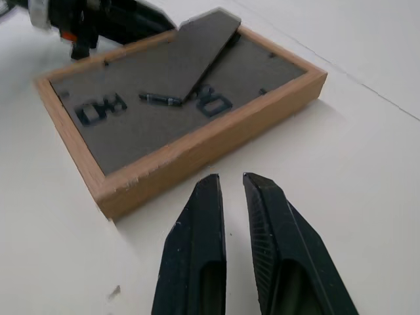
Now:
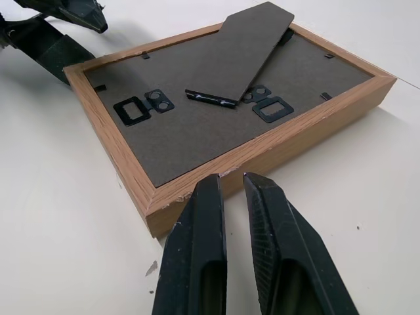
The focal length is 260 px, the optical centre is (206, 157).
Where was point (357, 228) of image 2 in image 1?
hidden
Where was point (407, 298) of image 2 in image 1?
hidden
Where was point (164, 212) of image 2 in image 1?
[110, 200]
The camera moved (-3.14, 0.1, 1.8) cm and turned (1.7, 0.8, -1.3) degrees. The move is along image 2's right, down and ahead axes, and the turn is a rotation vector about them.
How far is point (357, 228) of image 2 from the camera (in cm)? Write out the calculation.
Match in image 1: hidden, so can't triangulate
Estimated depth: about 12.3 cm
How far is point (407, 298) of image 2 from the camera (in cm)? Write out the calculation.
Match in image 1: hidden, so can't triangulate
Estimated depth: about 10.4 cm
